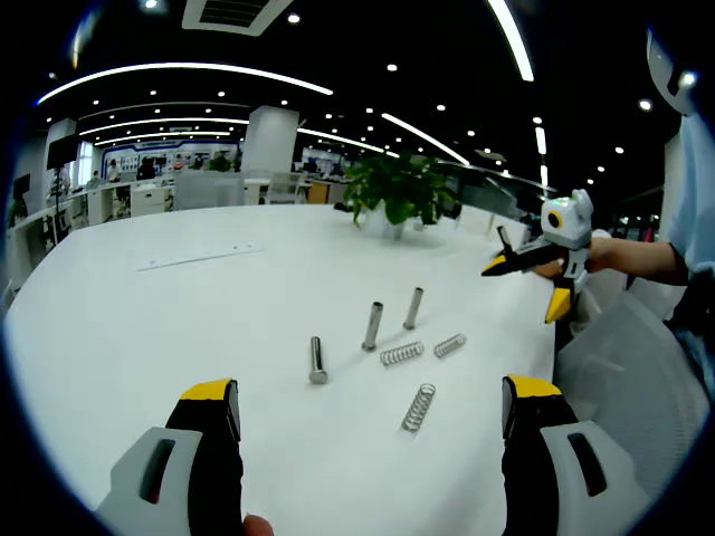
shallower of the point at x=270, y=322 and the point at x=346, y=421 ... The point at x=346, y=421.
measured distance the point at x=276, y=422 to the point at x=270, y=322 ... 14.1 centimeters.
distance from camera to the point at x=276, y=422 ... 15.0 centimeters.
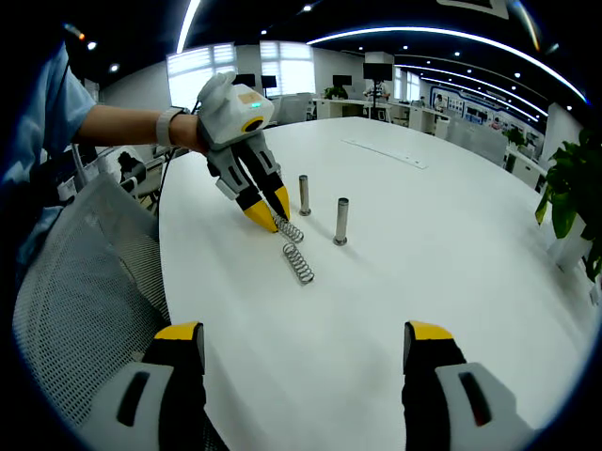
shallower of the point at x=351, y=231 and the point at x=360, y=365 ... The point at x=360, y=365.
measured distance the point at x=268, y=330 to the point at x=360, y=365 ... 8.6 centimeters.
distance from camera to the point at x=384, y=368 ... 12.5 centimeters.
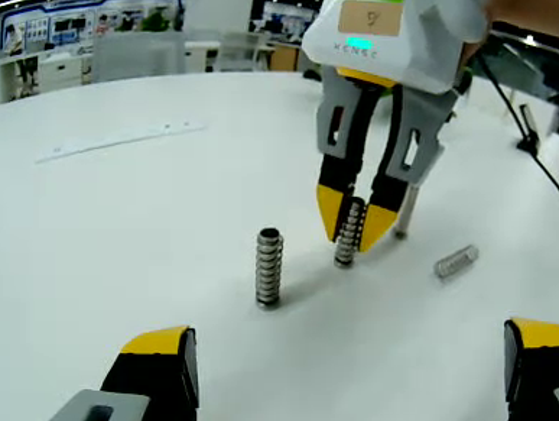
shallower of the point at x=405, y=32 and the point at x=367, y=314 ... The point at x=405, y=32.
measured distance the point at x=96, y=181 to the point at x=520, y=362 ... 39.7 centimeters.
distance from camera to the point at x=520, y=362 ... 6.4 centimeters.
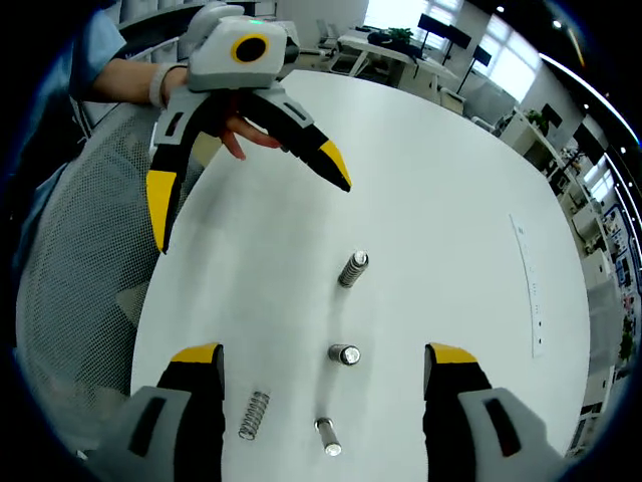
shallower of the point at x=320, y=314 and the point at x=454, y=147 ... The point at x=320, y=314.
measured distance the point at x=167, y=327 to the point at x=369, y=416 ... 22.6 centimeters.
distance from camera to the point at x=357, y=258 ... 16.5 centimeters.
